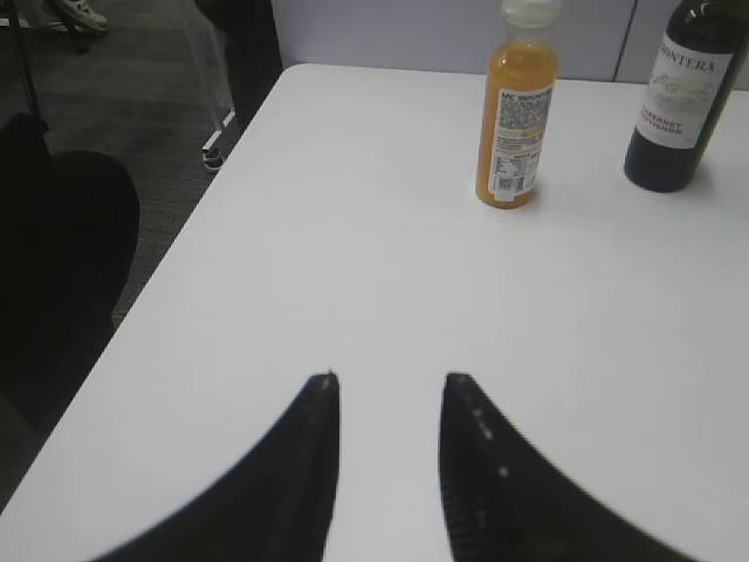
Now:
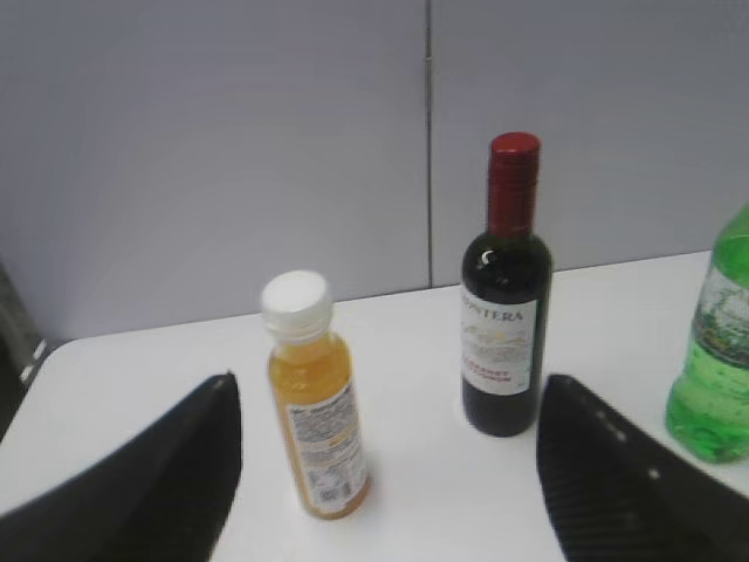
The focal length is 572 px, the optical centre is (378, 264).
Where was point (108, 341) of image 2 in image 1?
[335, 68]
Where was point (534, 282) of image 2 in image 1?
[734, 40]
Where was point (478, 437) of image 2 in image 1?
[632, 189]
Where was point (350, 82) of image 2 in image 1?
out of view
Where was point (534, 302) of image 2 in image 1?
[729, 57]
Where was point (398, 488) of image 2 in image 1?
[553, 205]
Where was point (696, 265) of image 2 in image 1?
out of view
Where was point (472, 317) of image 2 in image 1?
[666, 66]
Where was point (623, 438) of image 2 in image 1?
on the gripper
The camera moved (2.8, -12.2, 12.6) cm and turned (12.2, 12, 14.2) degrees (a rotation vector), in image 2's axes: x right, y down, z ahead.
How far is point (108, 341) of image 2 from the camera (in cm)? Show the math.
Same point in image 1: (335, 68)
Lens distortion: small
With the camera's turn undone = (335, 68) rotated by (-12.2, -12, -14.2) degrees = (184, 221)
Disparity in y = 221 - 341 = -120 px
Pixels from centre = 221 - 264 = -43 px
Depth = (focal length * move down - pixels from centre * move ahead) / disparity = (572 * (-12.2) - (-43) * 12.6) / (-120) = (-6978.4 - (-541.8)) / (-120) = -6436.6 / (-120) = 53.6 cm
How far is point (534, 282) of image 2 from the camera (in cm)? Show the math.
Same point in image 1: (734, 40)
Lens distortion: small
With the camera's turn undone = (734, 40) rotated by (-12.2, -12, -14.2) degrees = (529, 130)
Disparity in y = 130 - 282 = -152 px
Pixels from centre = 130 - 264 = -134 px
Depth = (focal length * move down - pixels from centre * move ahead) / disparity = (572 * (-12.2) - (-134) * 12.6) / (-152) = (-6978.4 - (-1688.4)) / (-152) = -5290 / (-152) = 34.8 cm
